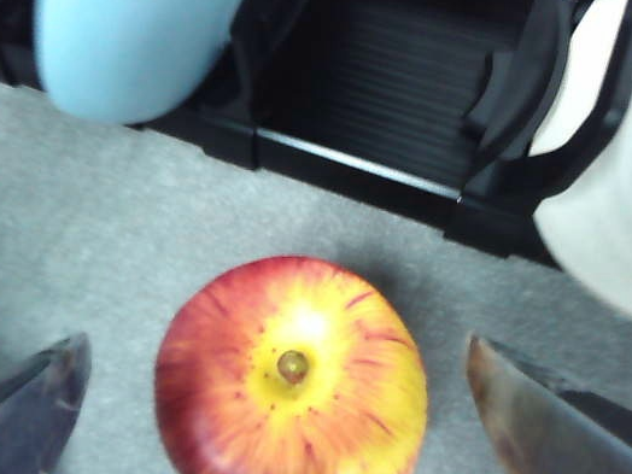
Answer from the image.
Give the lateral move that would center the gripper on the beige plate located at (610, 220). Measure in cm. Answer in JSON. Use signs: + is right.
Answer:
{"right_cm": 9.0}
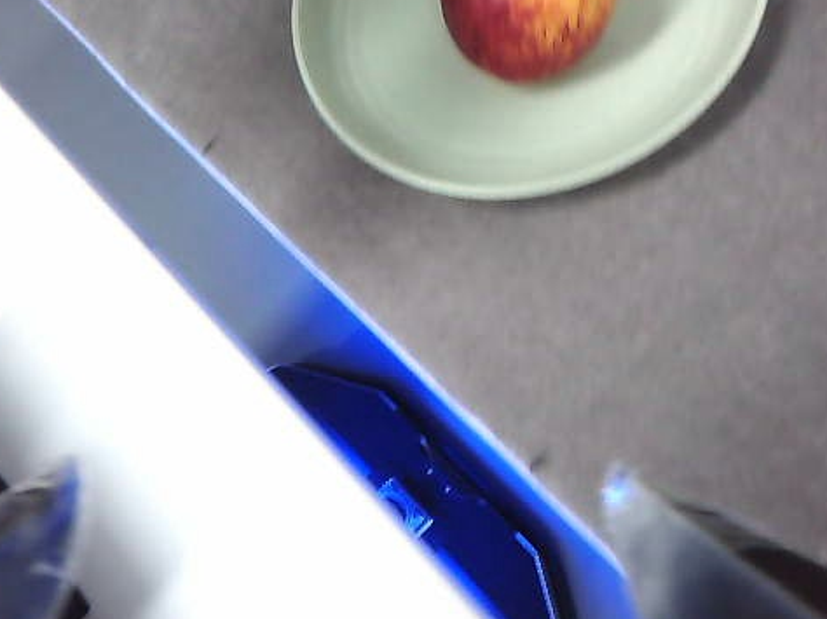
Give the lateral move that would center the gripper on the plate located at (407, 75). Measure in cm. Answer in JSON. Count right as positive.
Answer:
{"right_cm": 2.7}
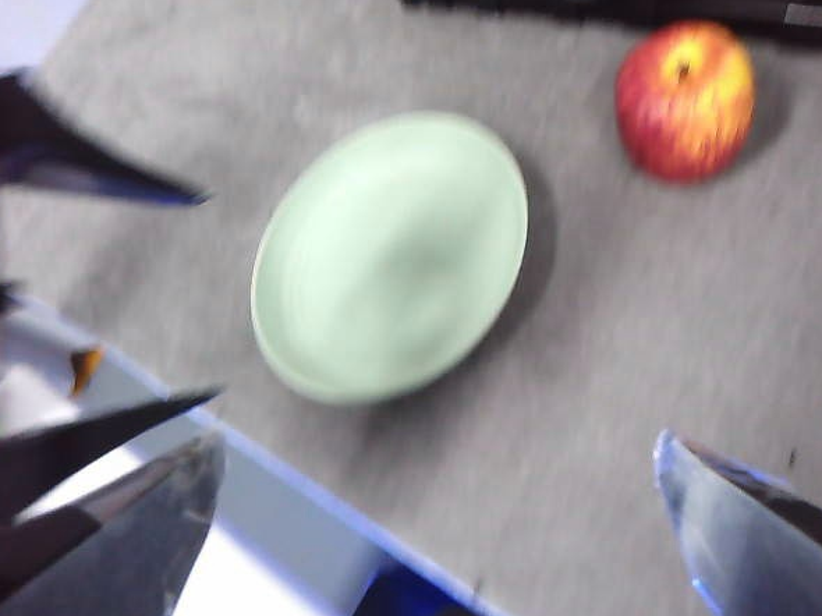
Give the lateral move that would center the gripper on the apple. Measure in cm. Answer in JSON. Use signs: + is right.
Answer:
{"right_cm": 11.8}
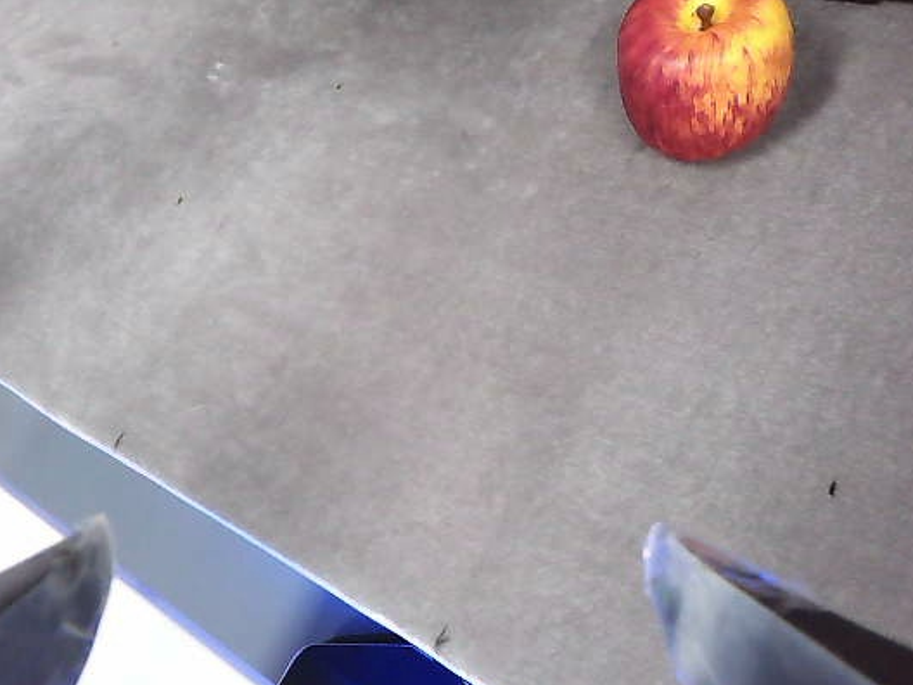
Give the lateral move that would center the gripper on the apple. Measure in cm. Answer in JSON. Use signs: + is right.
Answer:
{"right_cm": 12.7}
